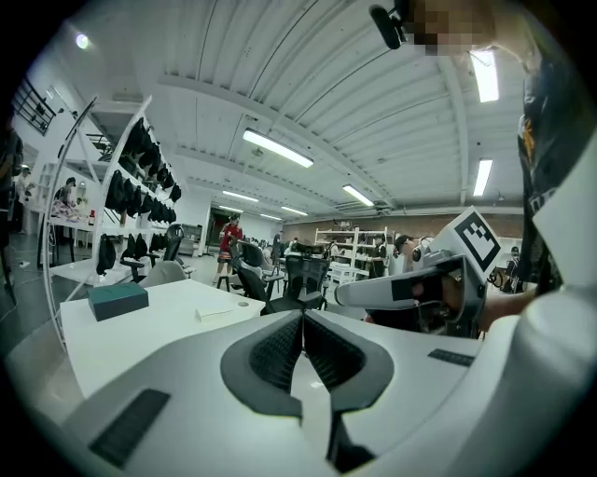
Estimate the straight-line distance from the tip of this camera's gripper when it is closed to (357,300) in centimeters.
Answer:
5.2

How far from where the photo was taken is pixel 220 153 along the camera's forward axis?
270.0cm

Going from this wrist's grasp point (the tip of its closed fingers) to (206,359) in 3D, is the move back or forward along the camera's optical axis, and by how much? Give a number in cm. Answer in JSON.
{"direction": "back", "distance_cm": 5.5}

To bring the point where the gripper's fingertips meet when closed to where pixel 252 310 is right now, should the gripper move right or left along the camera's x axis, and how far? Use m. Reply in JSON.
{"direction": "left", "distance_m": 0.257}

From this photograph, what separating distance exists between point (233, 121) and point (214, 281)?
10.819 feet

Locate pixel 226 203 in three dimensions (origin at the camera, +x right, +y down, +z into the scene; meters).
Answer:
(-2.698, -1.346, 4.649)

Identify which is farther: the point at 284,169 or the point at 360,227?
the point at 360,227

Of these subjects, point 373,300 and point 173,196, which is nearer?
point 373,300

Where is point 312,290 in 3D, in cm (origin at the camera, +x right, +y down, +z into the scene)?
(14.6, 61.9, 170.5)

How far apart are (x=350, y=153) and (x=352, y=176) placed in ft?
2.55

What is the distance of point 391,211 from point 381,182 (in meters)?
1.48

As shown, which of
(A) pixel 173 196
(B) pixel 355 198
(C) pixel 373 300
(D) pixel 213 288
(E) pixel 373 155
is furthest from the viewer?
(B) pixel 355 198

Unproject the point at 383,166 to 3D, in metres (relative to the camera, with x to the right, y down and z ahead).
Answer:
(1.660, -1.505, 2.414)

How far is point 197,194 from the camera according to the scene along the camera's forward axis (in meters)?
4.31

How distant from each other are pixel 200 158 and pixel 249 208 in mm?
2367

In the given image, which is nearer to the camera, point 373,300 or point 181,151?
point 373,300

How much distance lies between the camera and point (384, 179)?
2.85 meters

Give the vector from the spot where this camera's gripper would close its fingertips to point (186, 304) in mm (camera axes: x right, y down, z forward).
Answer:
(-564, 254, 427)

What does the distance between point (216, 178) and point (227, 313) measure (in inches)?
189.76

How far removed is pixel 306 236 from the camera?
16.924 ft

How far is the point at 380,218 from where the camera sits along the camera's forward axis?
439.2 cm

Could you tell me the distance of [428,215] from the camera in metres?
3.37

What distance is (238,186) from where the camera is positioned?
4.53 metres

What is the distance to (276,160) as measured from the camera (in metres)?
2.90

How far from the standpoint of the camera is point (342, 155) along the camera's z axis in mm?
2391

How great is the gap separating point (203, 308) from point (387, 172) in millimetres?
3550

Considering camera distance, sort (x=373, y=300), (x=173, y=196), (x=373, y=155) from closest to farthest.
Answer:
(x=373, y=300)
(x=173, y=196)
(x=373, y=155)
